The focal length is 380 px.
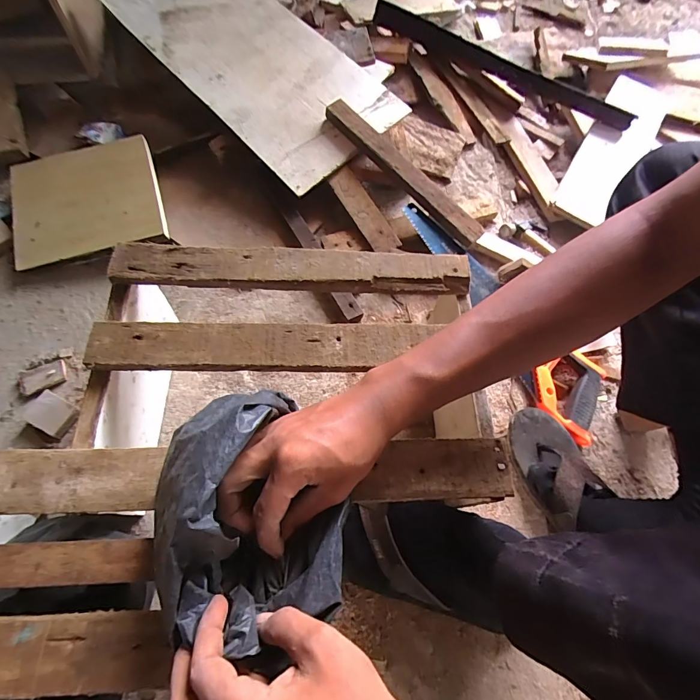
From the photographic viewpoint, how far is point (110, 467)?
32.1 centimetres

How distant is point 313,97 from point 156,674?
0.78 metres

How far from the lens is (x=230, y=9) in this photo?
69.9 centimetres

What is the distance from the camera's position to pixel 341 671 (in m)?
0.21

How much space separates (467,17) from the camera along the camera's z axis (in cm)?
97.5

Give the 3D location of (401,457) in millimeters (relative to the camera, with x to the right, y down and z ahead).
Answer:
(45, 94, 334)

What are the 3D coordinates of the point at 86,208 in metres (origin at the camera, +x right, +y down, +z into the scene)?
(-0.414, -0.223, 0.604)

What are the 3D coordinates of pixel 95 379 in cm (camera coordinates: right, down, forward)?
(-23.8, 2.7, 35.9)

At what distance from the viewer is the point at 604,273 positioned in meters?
0.27

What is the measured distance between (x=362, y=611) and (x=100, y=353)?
1.251 ft

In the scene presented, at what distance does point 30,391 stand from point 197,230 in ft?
1.07

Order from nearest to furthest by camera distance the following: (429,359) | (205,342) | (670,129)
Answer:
(429,359) → (205,342) → (670,129)

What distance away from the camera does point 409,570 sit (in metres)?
0.39

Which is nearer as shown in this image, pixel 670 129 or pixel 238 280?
pixel 238 280

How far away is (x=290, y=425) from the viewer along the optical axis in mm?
288

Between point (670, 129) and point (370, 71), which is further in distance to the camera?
point (670, 129)

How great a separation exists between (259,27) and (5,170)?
51.1 centimetres

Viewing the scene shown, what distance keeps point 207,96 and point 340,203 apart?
0.28 meters

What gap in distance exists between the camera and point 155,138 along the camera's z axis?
2.393 feet

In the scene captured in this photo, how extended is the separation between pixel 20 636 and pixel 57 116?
0.85 meters

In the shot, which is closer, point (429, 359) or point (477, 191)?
point (429, 359)

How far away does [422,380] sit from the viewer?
0.29m

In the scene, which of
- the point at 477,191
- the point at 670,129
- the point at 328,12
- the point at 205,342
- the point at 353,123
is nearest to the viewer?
the point at 205,342
